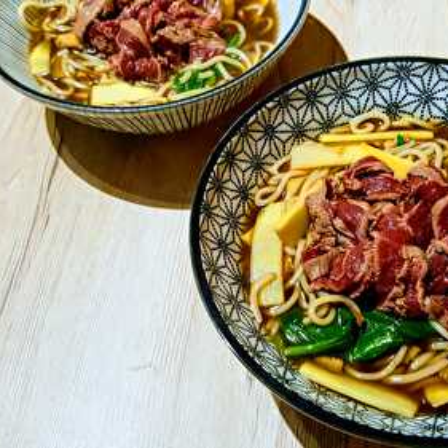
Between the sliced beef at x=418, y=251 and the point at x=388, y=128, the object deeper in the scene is the point at x=388, y=128.
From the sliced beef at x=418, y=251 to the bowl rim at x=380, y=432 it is 10.2 cm.
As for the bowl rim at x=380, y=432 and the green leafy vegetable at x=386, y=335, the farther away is the green leafy vegetable.
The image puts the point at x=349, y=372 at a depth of 42.7 cm.
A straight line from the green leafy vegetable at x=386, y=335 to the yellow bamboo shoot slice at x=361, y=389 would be 3.0 cm long.
